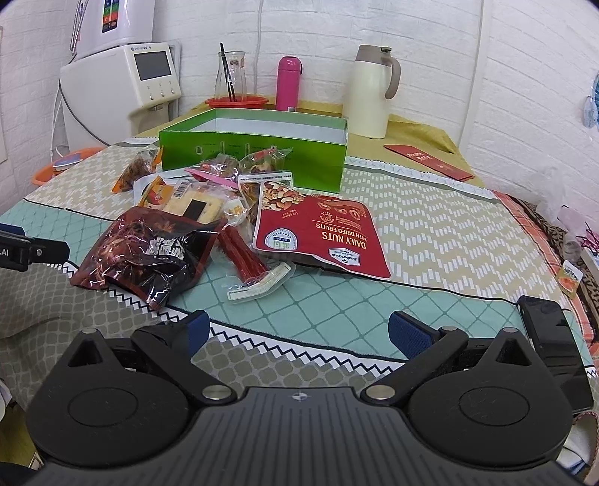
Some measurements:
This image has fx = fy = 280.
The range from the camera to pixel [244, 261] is 24.0 cm.
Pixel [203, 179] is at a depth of 30.9 cm.
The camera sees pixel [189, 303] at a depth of 20.4 cm.
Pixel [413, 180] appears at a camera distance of 45.8 cm.
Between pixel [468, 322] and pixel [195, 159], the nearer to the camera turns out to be pixel [468, 322].
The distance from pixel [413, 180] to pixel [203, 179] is 35.0 cm.
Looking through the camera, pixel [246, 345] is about 18.0 cm away.
